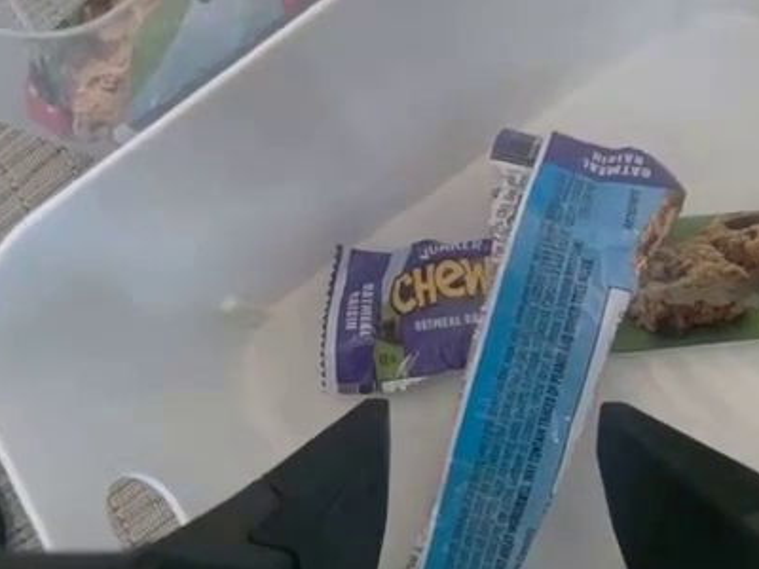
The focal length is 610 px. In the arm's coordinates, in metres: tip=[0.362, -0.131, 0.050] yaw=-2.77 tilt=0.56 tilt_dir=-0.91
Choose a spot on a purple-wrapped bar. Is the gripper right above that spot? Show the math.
Purple-wrapped bar: at (407, 310)
Spot straight below the gripper: (501, 445)
Offset right in the picture ≈ -0.025 m
Offset up in the picture ≈ 0.033 m
Picture right, in the arm's axes = (cos(yaw), sin(yaw)) = (cos(-2.77), sin(-2.77)) = (-0.932, -0.363)
Picture up, in the arm's axes = (-sin(yaw), cos(yaw)) = (0.363, -0.932)
Move = offset right × picture right + offset up × picture up = -0.025 × (-0.932, -0.363) + 0.033 × (0.363, -0.932) = (0.035, -0.022) m
Target = tip + move = (0.362, -0.131) + (0.035, -0.022) = (0.397, -0.153) m
Distance to move = √(0.035² + (-0.022)²) = 0.041 m
Lined up (within 0.02 m)? 0.041 ≥ 0.02, so no
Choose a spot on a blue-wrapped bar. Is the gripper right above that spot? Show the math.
Blue-wrapped bar: at (522, 359)
Spot straight below the gripper: (501, 445)
Offset right in the picture ≈ 0.005 m
Offset up in the picture ≈ 0.017 m
Picture right, in the arm's axes = (cos(yaw), sin(yaw)) = (cos(-2.77), sin(-2.77)) = (-0.932, -0.363)
Picture up, in the arm's axes = (-sin(yaw), cos(yaw)) = (0.363, -0.932)
Move = offset right × picture right + offset up × picture up = 0.005 × (-0.932, -0.363) + 0.017 × (0.363, -0.932) = (0.002, -0.018) m
Target = tip + move = (0.362, -0.131) + (0.002, -0.018) = (0.364, -0.149) m
Distance to move = √(0.002² + (-0.018)²) = 0.018 m
Lined up (within 0.02 m)? 0.018 < 0.02, so yes
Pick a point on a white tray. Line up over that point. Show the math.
White tray: at (114, 264)
Spot straight below the gripper: (501, 445)
Offset right in the picture ≈ -0.073 m
Offset up in the picture ≈ 0.034 m
Picture right, in the arm's axes = (cos(yaw), sin(yaw)) = (cos(-2.77), sin(-2.77)) = (-0.932, -0.363)
Picture up, in the arm's axes = (-sin(yaw), cos(yaw)) = (0.363, -0.932)
Move = offset right × picture right + offset up × picture up = -0.073 × (-0.932, -0.363) + 0.034 × (0.363, -0.932) = (0.080, -0.005) m
Target = tip + move = (0.362, -0.131) + (0.080, -0.005) = (0.442, -0.136) m
Distance to move = √(0.080² + (-0.005)²) = 0.080 m
Lined up already (within 0.02 m)? 0.080 ≥ 0.02, so no
